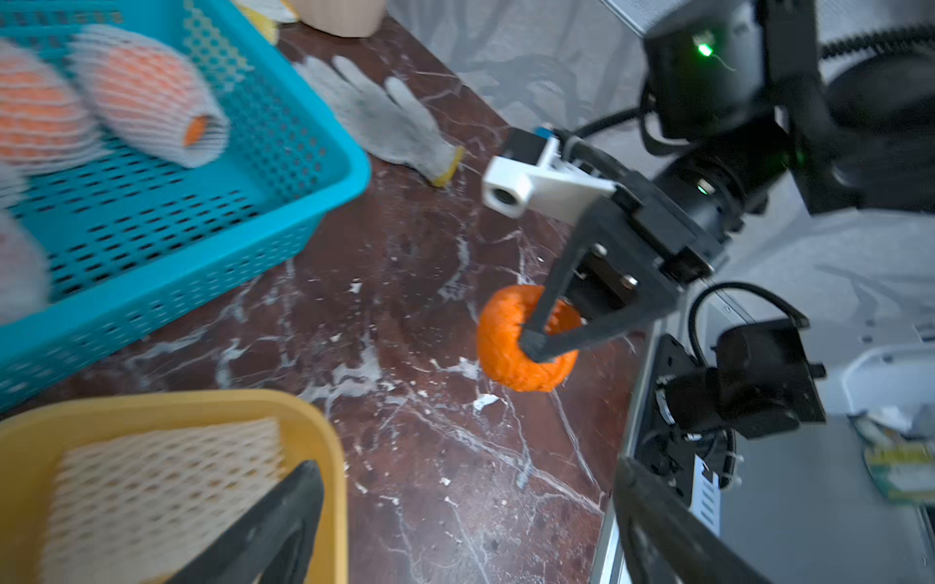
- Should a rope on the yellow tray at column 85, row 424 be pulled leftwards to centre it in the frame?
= no
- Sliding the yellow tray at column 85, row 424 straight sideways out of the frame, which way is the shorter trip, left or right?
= left
